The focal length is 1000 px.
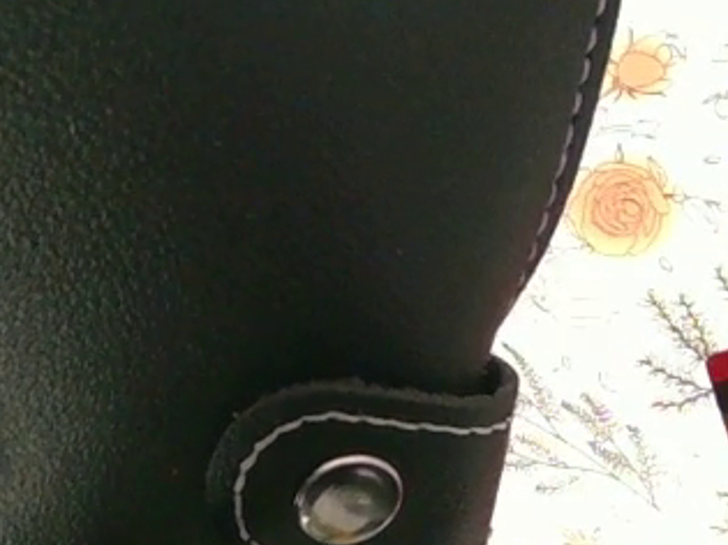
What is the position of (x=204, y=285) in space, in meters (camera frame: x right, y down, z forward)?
(-0.014, 0.001, 0.085)

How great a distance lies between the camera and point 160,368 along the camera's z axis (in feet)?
0.283

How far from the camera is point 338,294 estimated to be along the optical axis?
0.289ft

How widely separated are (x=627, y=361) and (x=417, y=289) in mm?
201

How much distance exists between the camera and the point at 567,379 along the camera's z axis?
11.34 inches

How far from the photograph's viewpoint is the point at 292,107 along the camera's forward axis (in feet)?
0.266

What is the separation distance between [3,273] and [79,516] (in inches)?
0.95

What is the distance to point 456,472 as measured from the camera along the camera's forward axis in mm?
94

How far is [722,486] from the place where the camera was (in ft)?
0.865

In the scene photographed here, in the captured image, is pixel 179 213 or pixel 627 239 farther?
pixel 627 239

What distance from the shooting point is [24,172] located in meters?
0.077

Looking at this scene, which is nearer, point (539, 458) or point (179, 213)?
point (179, 213)

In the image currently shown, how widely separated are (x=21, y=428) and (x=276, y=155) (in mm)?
32

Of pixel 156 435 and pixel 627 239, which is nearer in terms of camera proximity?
pixel 156 435

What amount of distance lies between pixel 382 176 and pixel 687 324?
0.202m

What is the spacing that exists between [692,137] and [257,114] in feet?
0.687

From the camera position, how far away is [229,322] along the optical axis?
8.6cm

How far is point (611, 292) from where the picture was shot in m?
0.280

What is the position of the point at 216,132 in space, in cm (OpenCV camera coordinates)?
(-1.2, -1.1, 8.0)

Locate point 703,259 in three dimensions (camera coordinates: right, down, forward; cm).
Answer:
(8.9, -0.3, 26.5)
